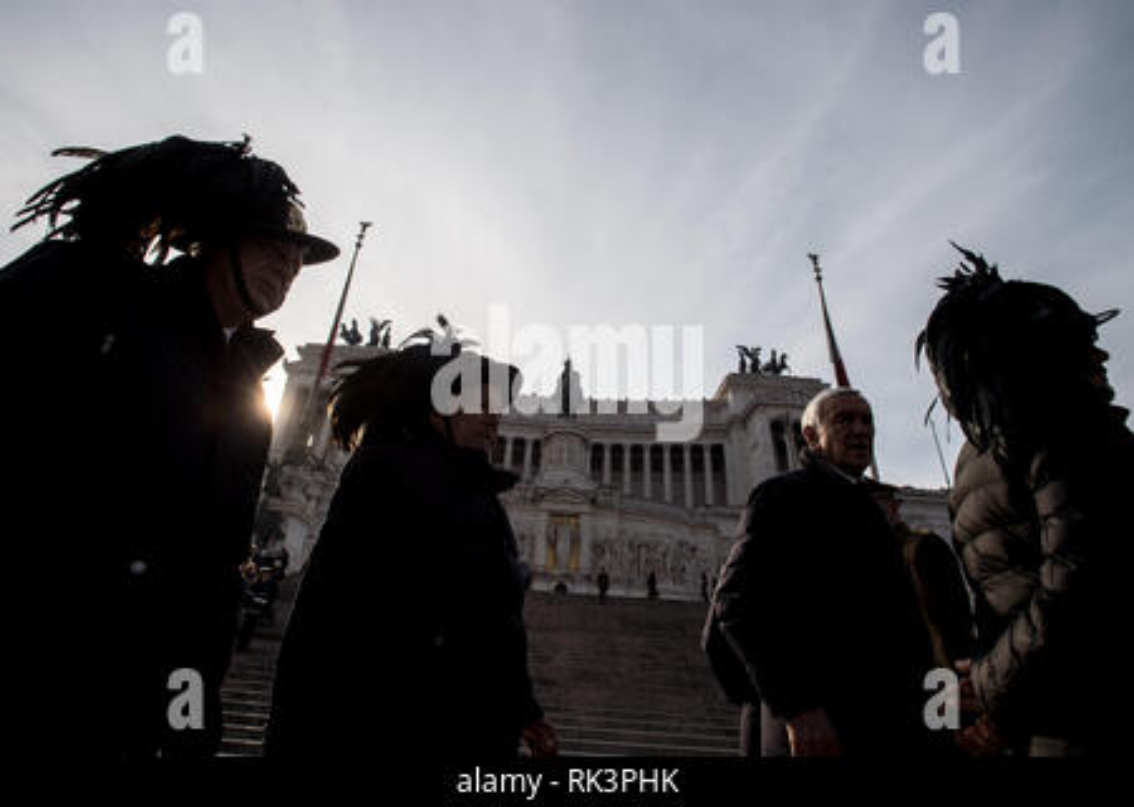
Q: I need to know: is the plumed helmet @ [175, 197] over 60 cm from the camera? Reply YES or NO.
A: YES
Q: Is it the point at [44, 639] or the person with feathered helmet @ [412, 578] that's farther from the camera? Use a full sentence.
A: For the point at [44, 639] versus the person with feathered helmet @ [412, 578], the deeper object is the person with feathered helmet @ [412, 578].
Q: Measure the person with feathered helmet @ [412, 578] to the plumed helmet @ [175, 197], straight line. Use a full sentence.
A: From the person with feathered helmet @ [412, 578] to the plumed helmet @ [175, 197] it is 75.2 cm.
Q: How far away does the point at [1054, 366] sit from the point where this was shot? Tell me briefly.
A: The depth of the point at [1054, 366] is 123.5 cm.
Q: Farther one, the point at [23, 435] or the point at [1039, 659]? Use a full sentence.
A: Comparing how far the point at [23, 435] and the point at [1039, 659] are from the camera, the farther is the point at [1039, 659].
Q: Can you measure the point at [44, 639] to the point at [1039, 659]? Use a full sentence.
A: The straight-line distance between the point at [44, 639] and the point at [1039, 659] is 134.1 cm.
